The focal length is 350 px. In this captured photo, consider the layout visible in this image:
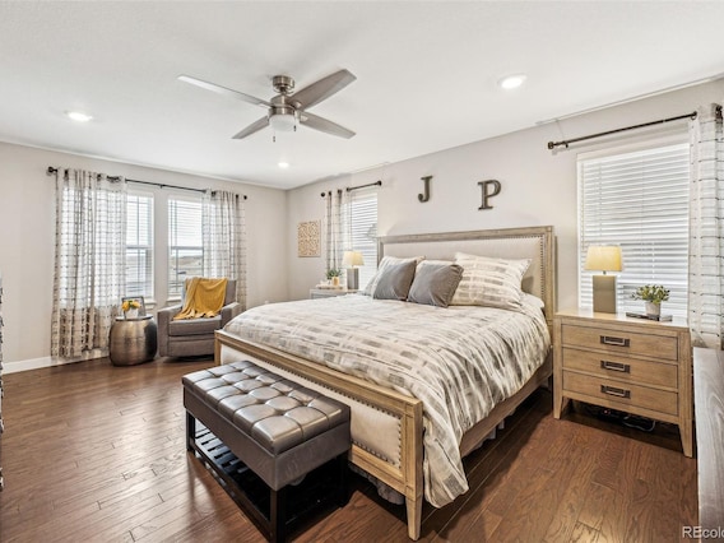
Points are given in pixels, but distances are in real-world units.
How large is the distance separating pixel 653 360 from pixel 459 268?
1.44m

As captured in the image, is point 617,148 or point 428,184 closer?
point 617,148

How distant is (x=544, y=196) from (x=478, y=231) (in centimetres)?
68

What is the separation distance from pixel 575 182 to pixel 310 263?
154 inches

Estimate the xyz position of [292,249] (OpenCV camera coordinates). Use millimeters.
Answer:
(-1239, -397, 6149)

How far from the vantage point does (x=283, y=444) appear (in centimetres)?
145

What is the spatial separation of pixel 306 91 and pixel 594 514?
2.75 meters

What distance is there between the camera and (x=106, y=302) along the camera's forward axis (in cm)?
426

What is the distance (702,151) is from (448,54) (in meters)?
1.93

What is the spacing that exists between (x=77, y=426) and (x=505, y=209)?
4.11 metres

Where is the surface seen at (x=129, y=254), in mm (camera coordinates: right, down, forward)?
(-3101, -230, 4577)

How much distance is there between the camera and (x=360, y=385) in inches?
67.5

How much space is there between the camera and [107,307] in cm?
427

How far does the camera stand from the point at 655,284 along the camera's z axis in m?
2.84

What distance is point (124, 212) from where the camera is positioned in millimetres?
4429

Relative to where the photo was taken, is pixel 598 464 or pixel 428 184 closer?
pixel 598 464

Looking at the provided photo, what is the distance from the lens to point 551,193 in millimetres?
3282

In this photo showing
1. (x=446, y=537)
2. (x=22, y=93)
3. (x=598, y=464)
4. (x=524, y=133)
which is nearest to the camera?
(x=446, y=537)

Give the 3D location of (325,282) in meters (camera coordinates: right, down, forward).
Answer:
(-0.55, 0.16, 5.20)

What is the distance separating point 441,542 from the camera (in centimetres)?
150

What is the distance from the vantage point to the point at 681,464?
6.72 ft

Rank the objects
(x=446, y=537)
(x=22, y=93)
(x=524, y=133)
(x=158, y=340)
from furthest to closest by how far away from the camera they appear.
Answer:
(x=158, y=340) → (x=524, y=133) → (x=22, y=93) → (x=446, y=537)

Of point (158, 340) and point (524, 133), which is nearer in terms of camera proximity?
point (524, 133)
